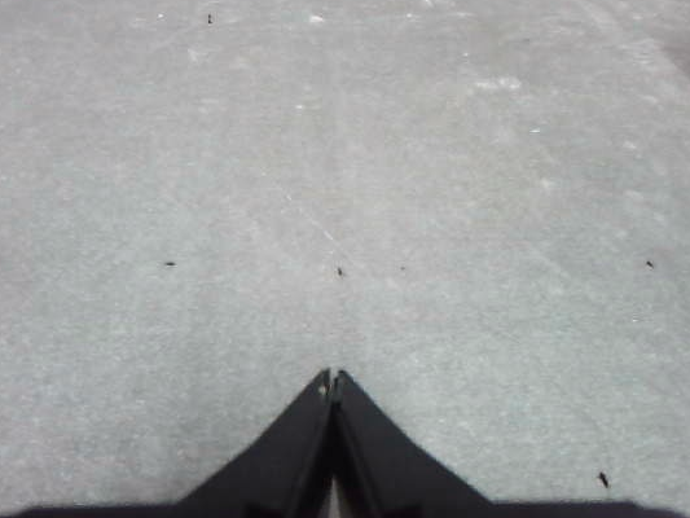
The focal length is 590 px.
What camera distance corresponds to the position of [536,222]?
29.1 centimetres

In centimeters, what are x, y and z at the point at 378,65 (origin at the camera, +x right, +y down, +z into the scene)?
(2.2, -12.9, 39.6)

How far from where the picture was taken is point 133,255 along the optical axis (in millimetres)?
247

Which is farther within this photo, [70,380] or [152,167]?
[152,167]

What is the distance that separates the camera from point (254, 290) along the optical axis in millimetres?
240

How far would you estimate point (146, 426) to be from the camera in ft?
0.629

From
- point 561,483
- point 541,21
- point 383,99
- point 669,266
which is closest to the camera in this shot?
point 561,483

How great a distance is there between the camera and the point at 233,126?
0.327 metres

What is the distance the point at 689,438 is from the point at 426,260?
11.8cm

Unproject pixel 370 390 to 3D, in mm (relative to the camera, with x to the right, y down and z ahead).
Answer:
(9, 47, 211)

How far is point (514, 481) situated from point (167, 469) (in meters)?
0.111

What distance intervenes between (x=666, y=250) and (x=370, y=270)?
0.475 feet

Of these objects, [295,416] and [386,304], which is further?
[386,304]

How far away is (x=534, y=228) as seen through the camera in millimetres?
288

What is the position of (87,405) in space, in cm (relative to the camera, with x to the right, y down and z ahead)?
(-8.6, 4.9, 19.5)

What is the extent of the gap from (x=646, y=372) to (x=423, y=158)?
0.153 meters

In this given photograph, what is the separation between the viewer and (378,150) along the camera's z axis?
12.73 inches

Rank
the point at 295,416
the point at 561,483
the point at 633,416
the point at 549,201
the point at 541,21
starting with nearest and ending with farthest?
the point at 295,416, the point at 561,483, the point at 633,416, the point at 549,201, the point at 541,21

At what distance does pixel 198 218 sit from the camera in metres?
0.269

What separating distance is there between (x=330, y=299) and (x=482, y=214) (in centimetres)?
9.7

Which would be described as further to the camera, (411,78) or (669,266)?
(411,78)

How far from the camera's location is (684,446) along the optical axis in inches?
8.18

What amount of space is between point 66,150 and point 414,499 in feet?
0.907
